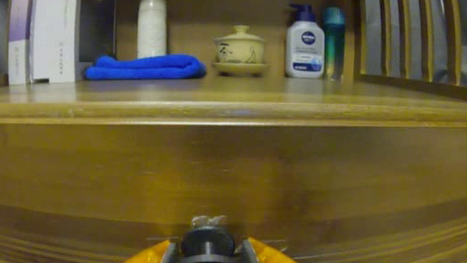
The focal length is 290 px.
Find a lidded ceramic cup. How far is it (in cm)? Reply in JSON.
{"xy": [239, 50], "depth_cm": 39.5}
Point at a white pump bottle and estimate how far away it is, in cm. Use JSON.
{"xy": [304, 42], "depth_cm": 43.4}
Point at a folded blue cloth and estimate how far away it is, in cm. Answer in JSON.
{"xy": [144, 67], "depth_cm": 33.3}
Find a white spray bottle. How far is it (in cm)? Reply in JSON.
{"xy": [153, 17], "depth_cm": 41.3}
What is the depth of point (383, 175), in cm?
13.2
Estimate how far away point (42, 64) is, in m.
0.31
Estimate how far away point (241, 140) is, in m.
0.13
